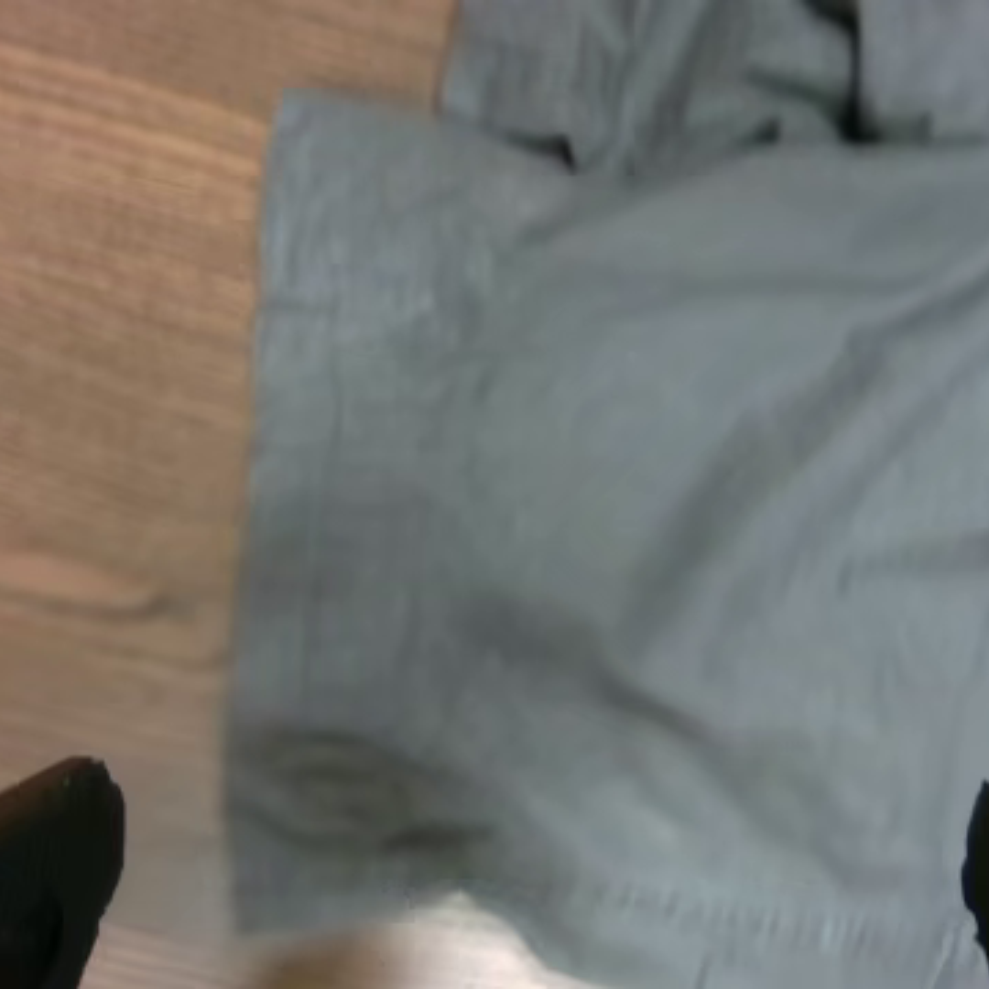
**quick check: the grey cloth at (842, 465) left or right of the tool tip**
Right.

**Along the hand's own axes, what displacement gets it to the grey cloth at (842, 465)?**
Right by 4.0 inches; down by 2.1 inches; forward by 8.4 inches.

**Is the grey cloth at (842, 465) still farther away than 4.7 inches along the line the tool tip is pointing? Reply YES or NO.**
YES.

